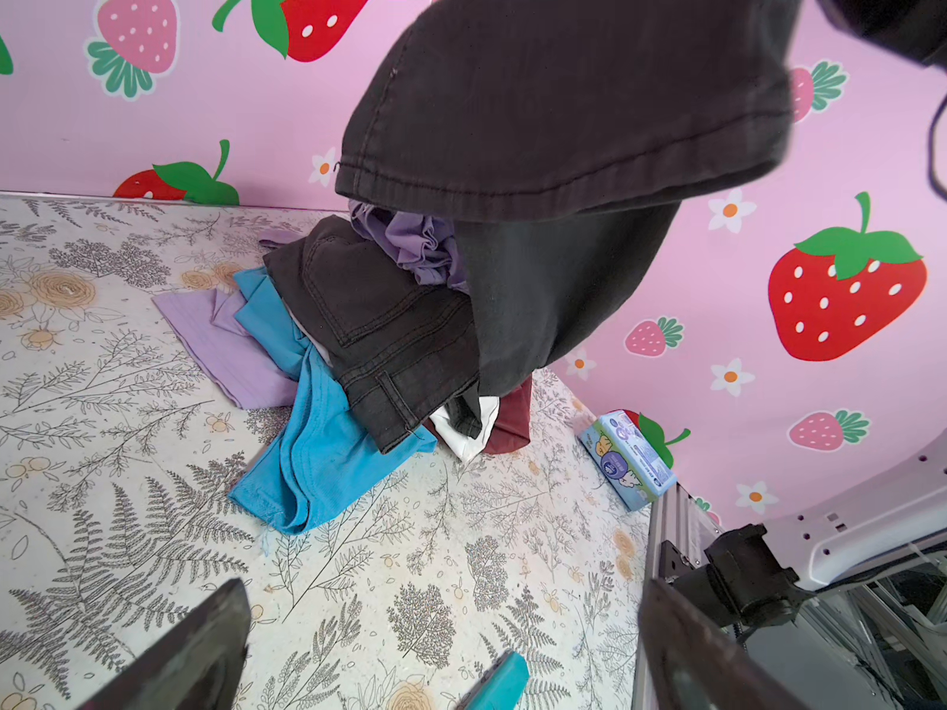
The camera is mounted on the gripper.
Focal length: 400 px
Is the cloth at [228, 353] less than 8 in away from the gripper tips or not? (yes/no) No
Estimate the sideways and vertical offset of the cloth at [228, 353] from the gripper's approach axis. 8.0 in left and 2.6 in down
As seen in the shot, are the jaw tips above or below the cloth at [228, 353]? Below
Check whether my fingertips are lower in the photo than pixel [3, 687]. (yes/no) No
